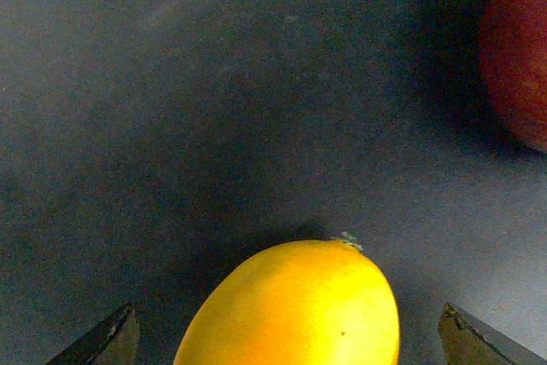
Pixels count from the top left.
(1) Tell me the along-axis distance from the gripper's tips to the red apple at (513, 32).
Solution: ~23 mm
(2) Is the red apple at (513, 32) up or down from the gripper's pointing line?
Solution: Up
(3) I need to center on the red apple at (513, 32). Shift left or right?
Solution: Right
